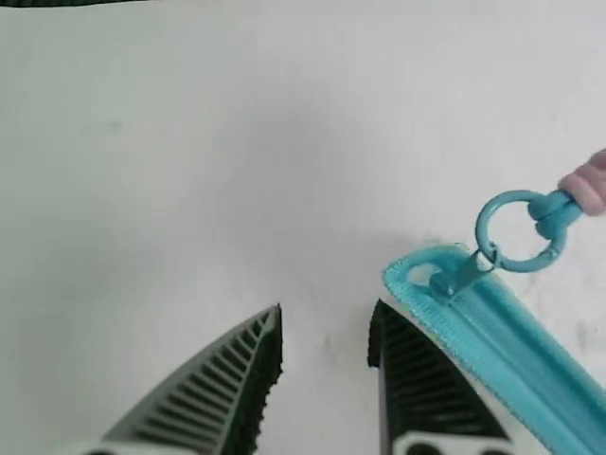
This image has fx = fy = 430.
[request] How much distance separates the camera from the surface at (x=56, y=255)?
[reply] 37.0cm
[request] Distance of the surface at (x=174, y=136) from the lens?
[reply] 38.2cm
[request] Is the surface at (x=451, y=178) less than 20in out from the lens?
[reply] yes
